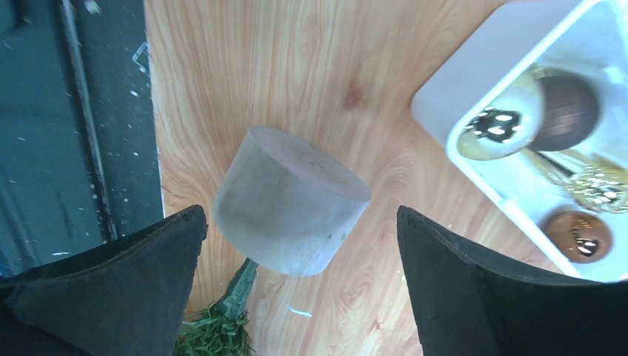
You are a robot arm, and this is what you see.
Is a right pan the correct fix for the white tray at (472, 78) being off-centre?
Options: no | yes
yes

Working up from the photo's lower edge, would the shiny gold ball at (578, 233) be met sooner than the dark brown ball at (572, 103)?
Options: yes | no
yes

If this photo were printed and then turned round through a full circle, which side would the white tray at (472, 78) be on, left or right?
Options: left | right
right

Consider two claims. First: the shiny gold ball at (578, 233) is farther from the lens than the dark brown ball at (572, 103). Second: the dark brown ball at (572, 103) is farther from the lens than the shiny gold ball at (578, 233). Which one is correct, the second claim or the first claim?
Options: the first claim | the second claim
the first claim

